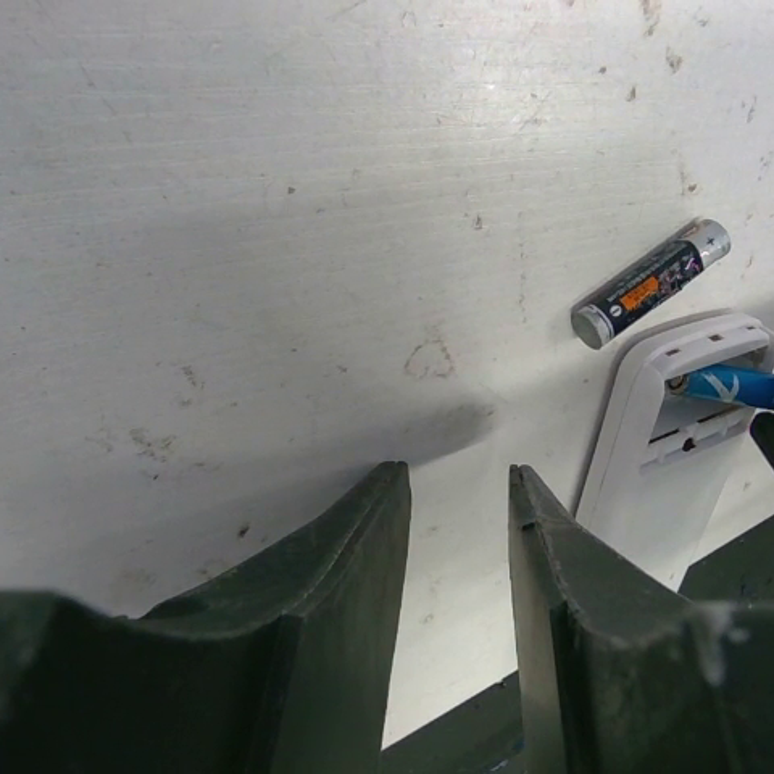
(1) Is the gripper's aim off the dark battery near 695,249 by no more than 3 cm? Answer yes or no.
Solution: No
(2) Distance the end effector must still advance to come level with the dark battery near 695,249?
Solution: About 1.8 in, forward only.
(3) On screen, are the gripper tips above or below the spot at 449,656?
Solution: In the picture, the gripper tips are above the spot at 449,656.
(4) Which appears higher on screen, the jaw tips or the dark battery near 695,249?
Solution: The dark battery near 695,249 is higher in the photo.
